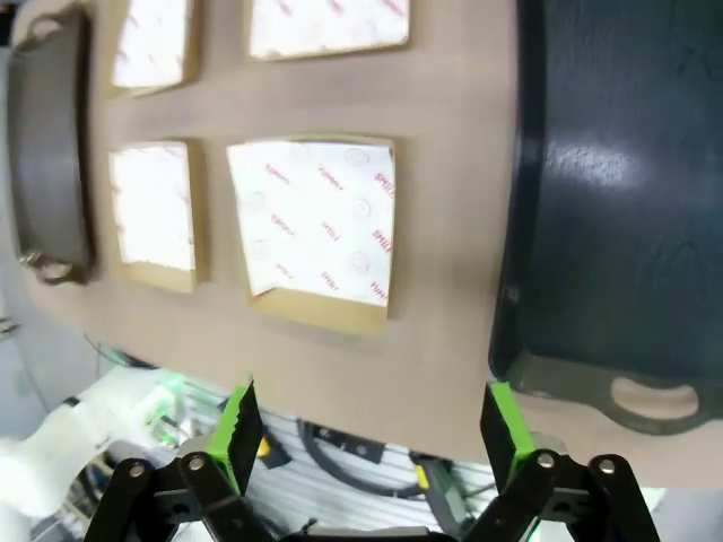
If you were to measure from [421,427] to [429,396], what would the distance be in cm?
3.6

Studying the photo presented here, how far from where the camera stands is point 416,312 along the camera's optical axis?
12.68 inches

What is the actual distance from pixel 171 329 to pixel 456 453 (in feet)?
1.13

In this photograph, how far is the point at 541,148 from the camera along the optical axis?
24.3 cm

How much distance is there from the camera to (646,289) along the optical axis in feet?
0.79

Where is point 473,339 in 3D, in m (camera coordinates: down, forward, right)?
(0.045, 0.312, 0.087)

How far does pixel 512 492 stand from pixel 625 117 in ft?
0.80

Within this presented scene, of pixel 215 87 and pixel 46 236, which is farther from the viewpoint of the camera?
pixel 46 236

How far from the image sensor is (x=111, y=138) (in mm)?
396

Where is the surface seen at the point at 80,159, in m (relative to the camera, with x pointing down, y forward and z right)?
(-0.155, 0.418, -0.357)

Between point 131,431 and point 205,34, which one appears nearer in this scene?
point 205,34

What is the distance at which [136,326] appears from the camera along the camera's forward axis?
47.8cm

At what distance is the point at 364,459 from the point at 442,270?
0.40 m

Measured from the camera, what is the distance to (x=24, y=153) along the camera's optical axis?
0.49 m

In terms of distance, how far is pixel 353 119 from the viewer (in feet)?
0.95

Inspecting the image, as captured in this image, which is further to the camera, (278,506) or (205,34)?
(278,506)

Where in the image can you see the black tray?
(615, 202)

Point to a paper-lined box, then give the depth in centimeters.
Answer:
[321, 230], 33.0 centimeters

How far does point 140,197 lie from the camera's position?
1.310ft
